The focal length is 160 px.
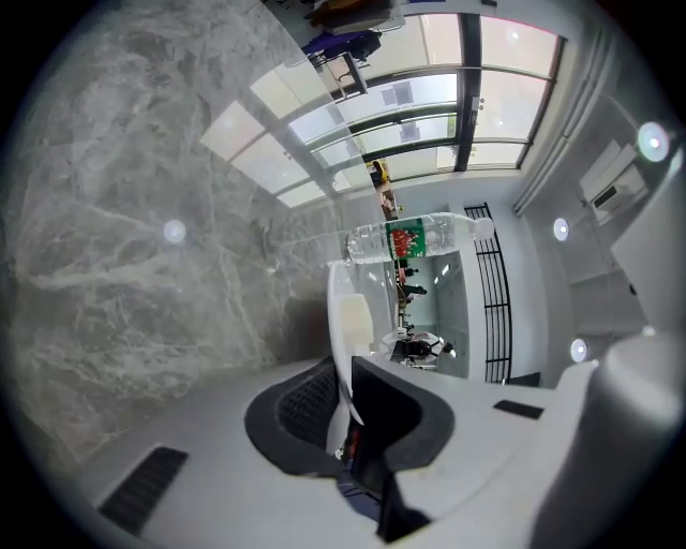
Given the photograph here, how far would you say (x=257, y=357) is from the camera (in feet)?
0.328

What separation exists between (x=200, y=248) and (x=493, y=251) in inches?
230.36

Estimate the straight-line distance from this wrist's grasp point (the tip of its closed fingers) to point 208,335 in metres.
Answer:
0.095

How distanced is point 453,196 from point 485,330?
152.55 inches

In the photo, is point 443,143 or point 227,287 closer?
point 227,287

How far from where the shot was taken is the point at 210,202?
0.251 ft

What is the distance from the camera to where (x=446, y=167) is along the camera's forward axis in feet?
11.225

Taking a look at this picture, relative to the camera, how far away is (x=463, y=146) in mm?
2641

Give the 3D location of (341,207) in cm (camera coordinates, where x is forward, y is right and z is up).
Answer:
(27.3, -0.6, 12.1)

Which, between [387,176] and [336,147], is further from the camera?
[387,176]

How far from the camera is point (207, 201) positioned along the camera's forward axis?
0.244 ft

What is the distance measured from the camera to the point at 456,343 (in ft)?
14.885

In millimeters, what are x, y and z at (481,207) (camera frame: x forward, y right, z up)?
(4034, 4366, 2192)

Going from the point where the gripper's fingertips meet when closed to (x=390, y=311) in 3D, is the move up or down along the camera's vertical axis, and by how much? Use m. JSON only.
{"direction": "down", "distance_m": 0.097}

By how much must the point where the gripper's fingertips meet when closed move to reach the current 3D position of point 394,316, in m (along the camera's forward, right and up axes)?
(0.670, 0.243, -0.152)

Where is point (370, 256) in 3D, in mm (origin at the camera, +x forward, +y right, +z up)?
(269, 43, 32)

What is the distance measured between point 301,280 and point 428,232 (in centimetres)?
19.8

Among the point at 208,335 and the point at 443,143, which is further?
the point at 443,143

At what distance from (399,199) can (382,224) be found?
476.7cm

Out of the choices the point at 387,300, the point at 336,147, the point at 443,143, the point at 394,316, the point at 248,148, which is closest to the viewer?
the point at 248,148

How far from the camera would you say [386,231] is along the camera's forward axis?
0.825 ft

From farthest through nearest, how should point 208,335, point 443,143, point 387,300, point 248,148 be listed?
1. point 443,143
2. point 387,300
3. point 248,148
4. point 208,335

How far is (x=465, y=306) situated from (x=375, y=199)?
4.734 metres

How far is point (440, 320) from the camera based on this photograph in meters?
5.888

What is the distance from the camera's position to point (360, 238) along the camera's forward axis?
0.270m

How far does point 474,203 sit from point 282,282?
608.9cm

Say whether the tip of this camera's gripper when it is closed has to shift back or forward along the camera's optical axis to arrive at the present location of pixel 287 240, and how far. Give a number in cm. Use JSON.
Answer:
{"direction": "forward", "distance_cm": 3.3}
